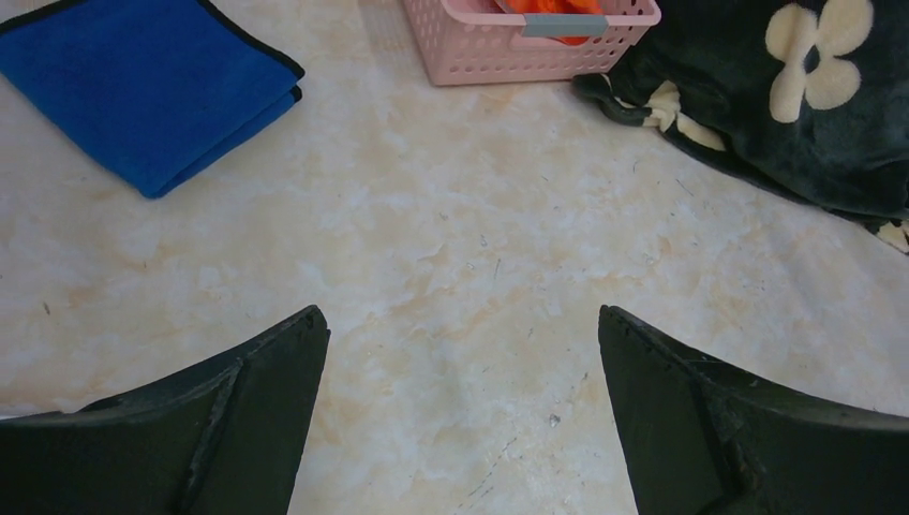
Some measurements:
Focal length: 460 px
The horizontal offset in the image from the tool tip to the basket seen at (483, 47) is two centimetres right.
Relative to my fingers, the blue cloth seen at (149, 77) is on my left.
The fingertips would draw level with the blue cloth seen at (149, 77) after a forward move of twenty-three centimetres.
